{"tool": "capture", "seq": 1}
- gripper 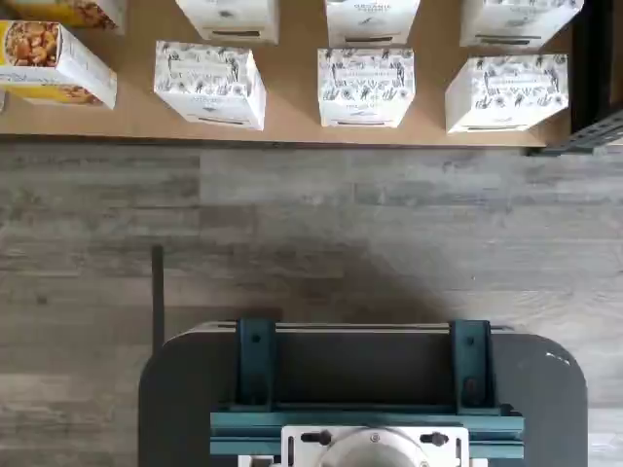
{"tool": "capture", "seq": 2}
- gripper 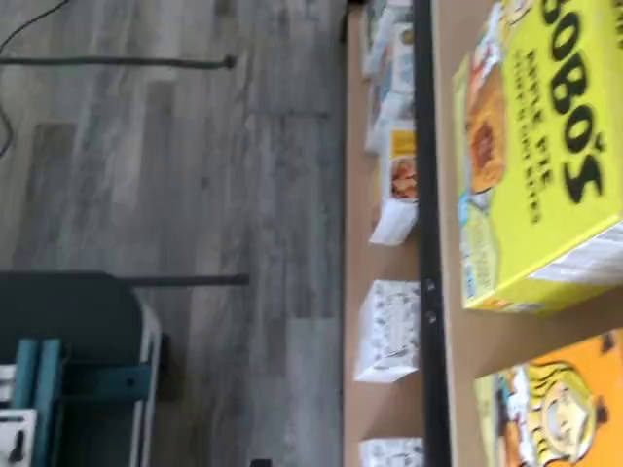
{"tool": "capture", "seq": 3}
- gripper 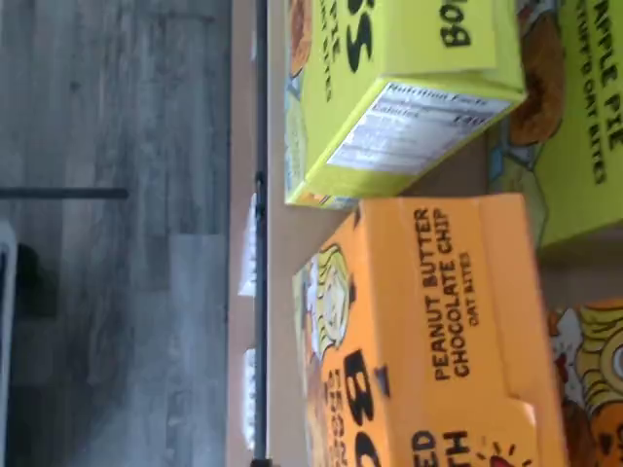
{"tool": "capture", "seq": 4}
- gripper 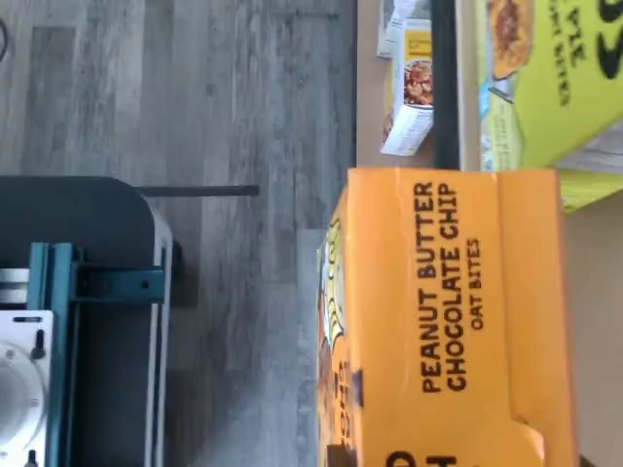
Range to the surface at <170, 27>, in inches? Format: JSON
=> {"result_in": 44.5}
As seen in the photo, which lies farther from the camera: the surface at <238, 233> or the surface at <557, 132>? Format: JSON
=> {"result": "surface at <238, 233>"}
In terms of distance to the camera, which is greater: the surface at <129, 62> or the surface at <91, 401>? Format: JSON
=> {"result": "surface at <129, 62>"}
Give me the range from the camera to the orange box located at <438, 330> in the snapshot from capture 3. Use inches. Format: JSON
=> {"result_in": 6.2}
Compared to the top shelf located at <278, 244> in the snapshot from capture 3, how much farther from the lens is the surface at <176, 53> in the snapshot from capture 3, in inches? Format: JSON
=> {"result_in": 30.8}
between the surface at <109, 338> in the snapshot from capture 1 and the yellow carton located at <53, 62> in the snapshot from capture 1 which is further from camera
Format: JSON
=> {"result": "surface at <109, 338> in the snapshot from capture 1"}
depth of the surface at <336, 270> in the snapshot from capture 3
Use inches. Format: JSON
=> {"result_in": 7.6}
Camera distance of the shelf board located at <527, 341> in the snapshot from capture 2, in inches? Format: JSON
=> {"result_in": 13.0}
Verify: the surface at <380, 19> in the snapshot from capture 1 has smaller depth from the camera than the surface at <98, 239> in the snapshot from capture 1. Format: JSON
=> {"result": true}
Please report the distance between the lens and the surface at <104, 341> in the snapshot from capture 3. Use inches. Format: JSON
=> {"result_in": 37.6}
